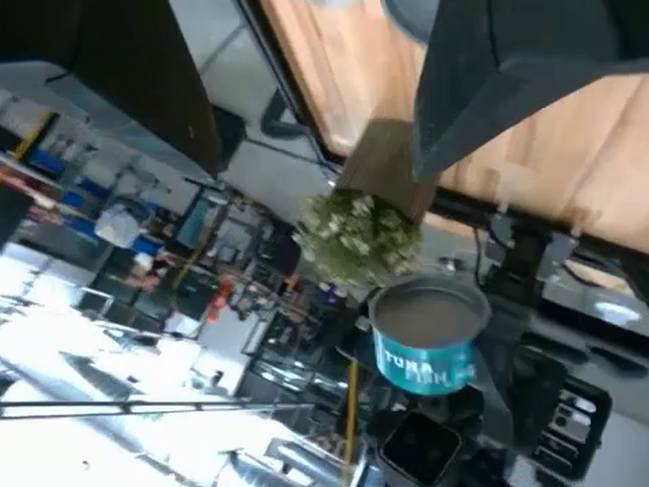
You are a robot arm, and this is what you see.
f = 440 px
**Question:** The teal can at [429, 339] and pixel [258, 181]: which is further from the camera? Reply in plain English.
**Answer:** I'd go with pixel [258, 181].

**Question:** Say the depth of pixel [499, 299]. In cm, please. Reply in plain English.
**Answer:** Looks like 59 cm.

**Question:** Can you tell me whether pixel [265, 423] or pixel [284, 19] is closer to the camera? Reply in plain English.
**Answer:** Pretty sure it's pixel [284, 19].

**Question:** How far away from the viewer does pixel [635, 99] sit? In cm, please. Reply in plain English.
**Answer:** Roughly 36 cm.

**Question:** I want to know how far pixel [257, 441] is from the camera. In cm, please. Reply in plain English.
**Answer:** It's roughly 487 cm from the lens.

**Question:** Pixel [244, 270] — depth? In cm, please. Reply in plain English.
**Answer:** Roughly 477 cm.

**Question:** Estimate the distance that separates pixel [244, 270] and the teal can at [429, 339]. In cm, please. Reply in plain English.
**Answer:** Close to 465 cm.

